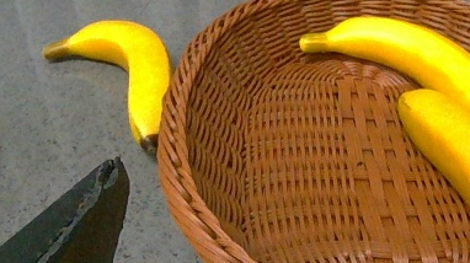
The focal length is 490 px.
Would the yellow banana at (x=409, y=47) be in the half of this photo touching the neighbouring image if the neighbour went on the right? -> yes
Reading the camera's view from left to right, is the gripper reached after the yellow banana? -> no
